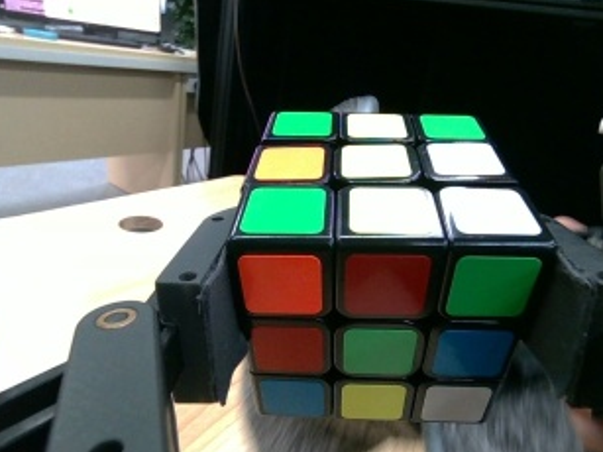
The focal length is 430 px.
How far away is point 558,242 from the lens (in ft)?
0.261

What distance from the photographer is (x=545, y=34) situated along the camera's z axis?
3.285 feet

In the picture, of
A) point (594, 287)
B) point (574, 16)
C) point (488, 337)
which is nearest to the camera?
point (594, 287)

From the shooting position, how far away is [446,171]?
0.094 meters

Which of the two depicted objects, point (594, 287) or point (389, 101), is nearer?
point (594, 287)

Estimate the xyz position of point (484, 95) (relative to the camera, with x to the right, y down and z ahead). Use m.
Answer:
(0.494, -0.353, 1.121)

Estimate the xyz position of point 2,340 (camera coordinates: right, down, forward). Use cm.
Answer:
(-21.0, 8.1, 31.4)

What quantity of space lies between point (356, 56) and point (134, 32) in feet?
3.971

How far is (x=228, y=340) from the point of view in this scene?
0.280ft

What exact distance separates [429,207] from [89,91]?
5.877 ft

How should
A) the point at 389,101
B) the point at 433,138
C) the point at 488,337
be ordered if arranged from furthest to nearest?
the point at 389,101 → the point at 433,138 → the point at 488,337

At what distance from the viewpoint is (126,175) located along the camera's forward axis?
215.7cm

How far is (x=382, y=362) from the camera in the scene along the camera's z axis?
0.305 ft

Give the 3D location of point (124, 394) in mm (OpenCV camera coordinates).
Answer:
(-23, 22, 56)

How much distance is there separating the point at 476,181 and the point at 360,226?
3.0 cm

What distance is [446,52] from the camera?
3.779 ft

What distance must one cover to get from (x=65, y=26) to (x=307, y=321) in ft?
6.847

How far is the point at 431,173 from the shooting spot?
9.4cm

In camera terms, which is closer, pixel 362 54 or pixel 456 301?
pixel 456 301

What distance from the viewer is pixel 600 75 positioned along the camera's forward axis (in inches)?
37.69

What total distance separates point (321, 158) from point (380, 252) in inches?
1.32

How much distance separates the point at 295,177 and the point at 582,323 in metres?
0.062

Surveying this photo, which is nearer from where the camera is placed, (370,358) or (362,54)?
(370,358)
